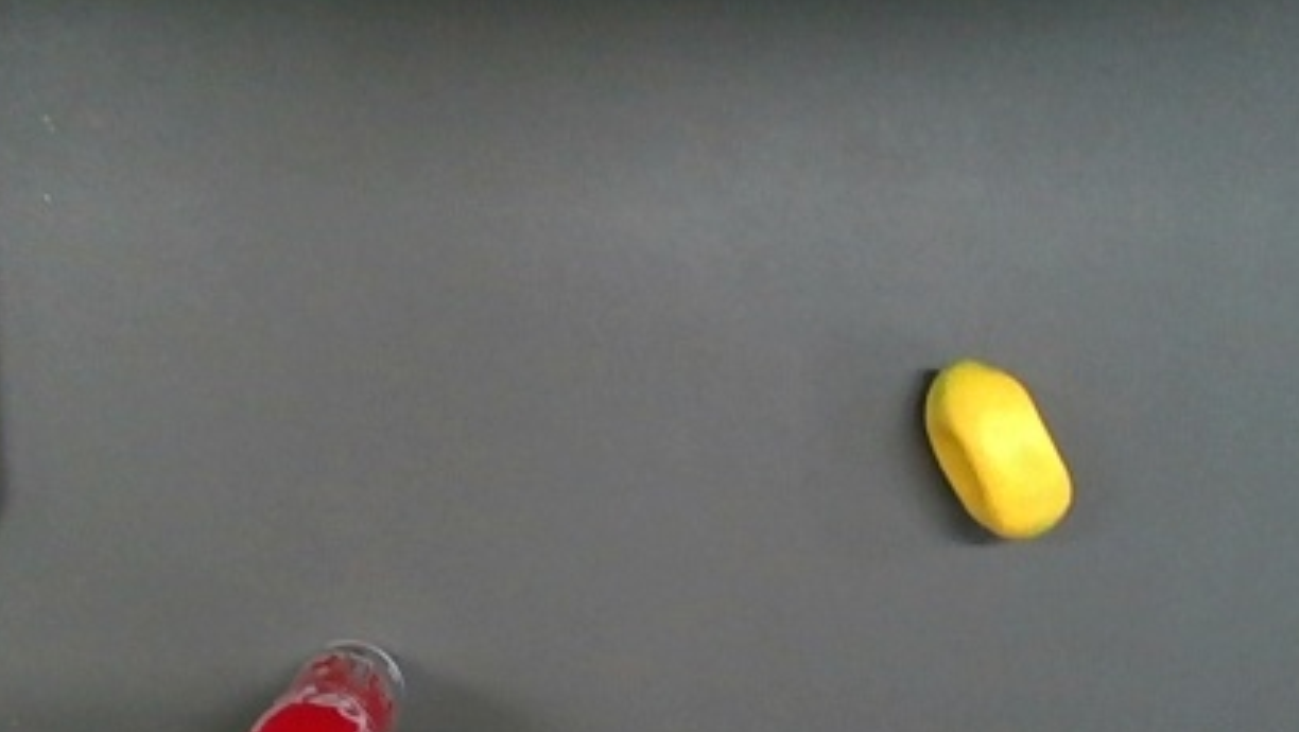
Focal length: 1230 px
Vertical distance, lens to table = 23.3 inches.
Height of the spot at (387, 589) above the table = 0.0 inches.
